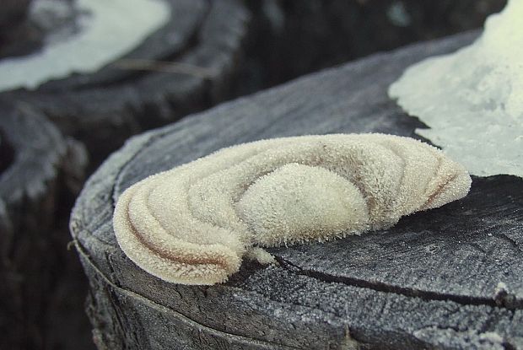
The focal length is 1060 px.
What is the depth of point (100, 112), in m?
0.446
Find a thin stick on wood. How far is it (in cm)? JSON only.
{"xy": [164, 67], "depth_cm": 49.4}
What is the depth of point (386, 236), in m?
0.226
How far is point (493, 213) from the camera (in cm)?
23.0
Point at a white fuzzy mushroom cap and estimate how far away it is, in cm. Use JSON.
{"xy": [277, 200], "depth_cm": 22.6}
